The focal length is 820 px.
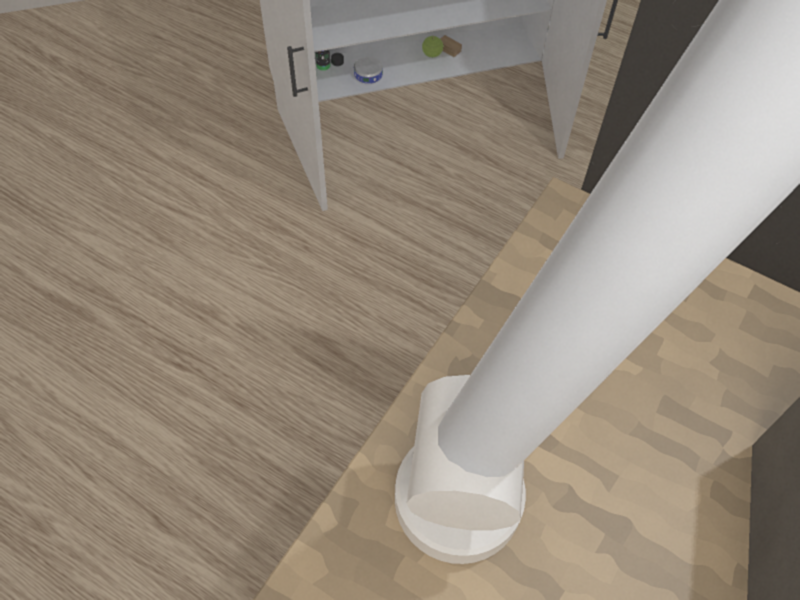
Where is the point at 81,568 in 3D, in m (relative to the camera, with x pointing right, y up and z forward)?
(-0.637, -0.537, 1.637)

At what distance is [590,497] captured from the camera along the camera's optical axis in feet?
2.57

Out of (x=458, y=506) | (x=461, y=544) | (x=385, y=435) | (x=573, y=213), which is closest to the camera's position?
(x=458, y=506)

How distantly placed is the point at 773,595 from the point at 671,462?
15.7cm

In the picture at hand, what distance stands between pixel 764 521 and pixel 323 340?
130.2 centimetres

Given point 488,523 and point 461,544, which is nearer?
point 488,523

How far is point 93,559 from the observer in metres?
1.65

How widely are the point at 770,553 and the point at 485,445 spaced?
0.31 meters

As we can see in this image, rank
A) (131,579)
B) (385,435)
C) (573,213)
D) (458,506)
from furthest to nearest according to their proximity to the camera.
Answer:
(131,579)
(573,213)
(385,435)
(458,506)

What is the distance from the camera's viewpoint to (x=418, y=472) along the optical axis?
2.121 feet

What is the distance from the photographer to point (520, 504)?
0.65 metres

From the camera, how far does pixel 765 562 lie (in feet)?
2.34

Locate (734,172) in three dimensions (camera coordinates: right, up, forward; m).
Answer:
(0.131, 0.050, 0.321)

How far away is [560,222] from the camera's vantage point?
963 mm

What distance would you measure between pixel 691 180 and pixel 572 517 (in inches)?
20.01

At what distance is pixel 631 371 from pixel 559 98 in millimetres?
1521

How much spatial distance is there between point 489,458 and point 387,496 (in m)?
0.21

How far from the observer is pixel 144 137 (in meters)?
2.27

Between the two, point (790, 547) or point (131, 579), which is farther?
point (131, 579)

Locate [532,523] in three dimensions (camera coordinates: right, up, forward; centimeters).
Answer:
(12.4, -21.0, 76.8)

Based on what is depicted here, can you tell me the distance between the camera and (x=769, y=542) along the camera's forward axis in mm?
714

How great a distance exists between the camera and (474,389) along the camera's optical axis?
0.56 metres

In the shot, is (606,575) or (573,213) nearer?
(606,575)
